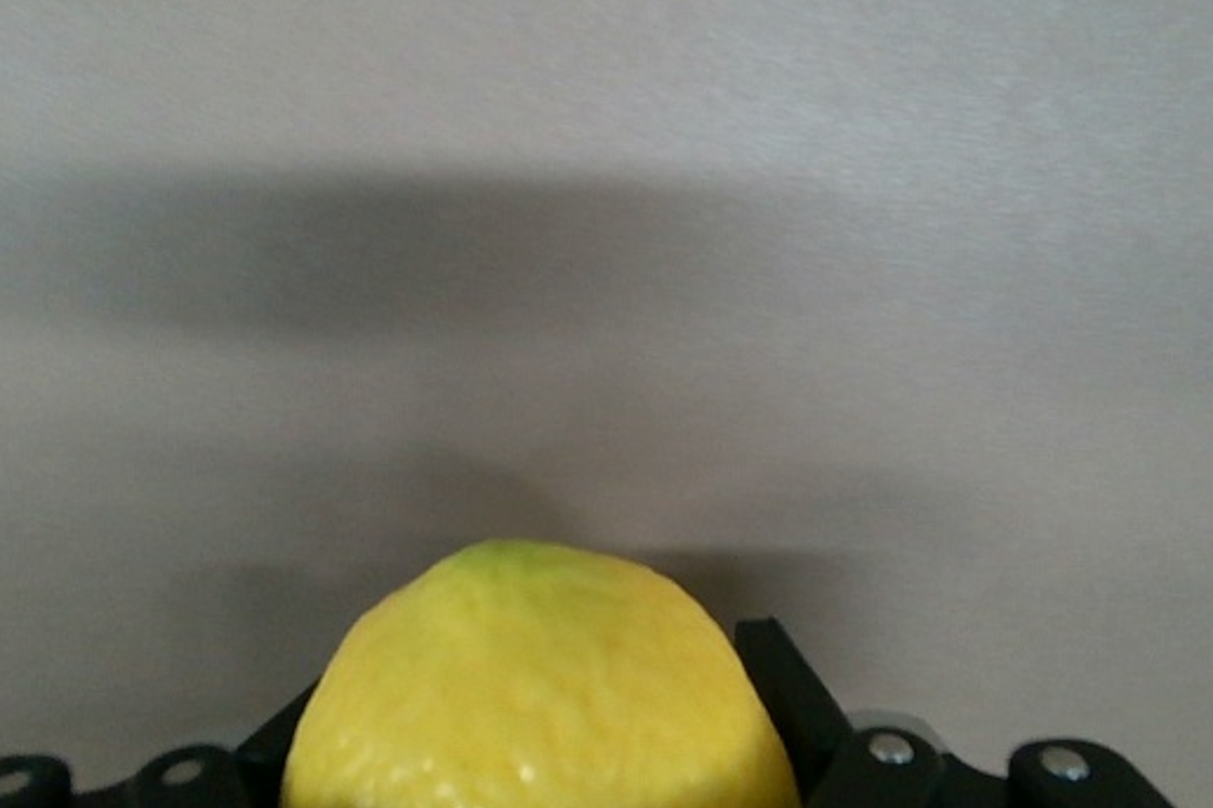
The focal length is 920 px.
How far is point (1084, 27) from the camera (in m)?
0.158
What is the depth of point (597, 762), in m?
0.102
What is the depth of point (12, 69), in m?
0.161
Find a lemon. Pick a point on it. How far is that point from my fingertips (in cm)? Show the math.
Where the fingertips would meet: pixel (579, 646), depth ≈ 16.4 cm
Lemon: pixel (535, 710), depth ≈ 10.5 cm
Ahead = object depth - fingertip depth = 10.5 - 16.4 = -5.9 cm
Right of the fingertips ≈ -0.1 cm
Down from the fingertips ≈ -1.4 cm
Total distance = sqrt(ahead^2 + right^2 + down^2) = sqrt((-5.9)^2 + (-0.1)^2 + (-1.4)^2) = 6.1 cm
